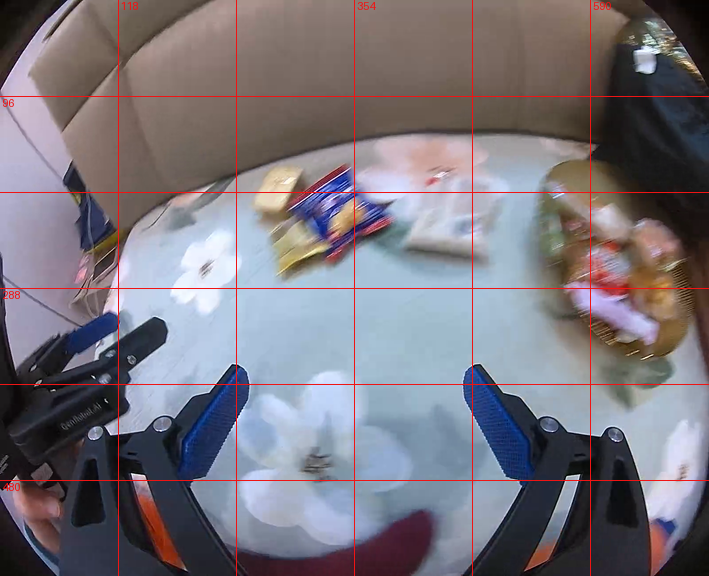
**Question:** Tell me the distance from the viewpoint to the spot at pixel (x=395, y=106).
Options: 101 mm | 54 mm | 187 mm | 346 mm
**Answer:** 346 mm

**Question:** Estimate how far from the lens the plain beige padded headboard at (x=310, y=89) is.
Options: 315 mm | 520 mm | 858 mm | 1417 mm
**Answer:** 315 mm

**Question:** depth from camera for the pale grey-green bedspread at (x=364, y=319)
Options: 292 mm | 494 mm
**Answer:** 292 mm

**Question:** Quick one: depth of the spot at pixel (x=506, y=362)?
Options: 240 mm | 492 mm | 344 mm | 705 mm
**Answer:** 240 mm

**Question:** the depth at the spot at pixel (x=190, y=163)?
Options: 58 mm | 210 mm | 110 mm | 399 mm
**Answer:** 399 mm

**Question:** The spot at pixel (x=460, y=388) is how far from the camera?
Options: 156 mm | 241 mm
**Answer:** 241 mm

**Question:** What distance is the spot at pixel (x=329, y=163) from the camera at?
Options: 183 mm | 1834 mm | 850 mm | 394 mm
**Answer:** 394 mm

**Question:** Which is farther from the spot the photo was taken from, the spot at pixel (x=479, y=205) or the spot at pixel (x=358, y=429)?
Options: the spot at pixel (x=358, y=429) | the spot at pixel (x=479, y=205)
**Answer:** the spot at pixel (x=479, y=205)

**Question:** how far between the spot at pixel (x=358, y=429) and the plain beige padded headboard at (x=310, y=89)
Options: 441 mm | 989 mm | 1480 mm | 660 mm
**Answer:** 441 mm

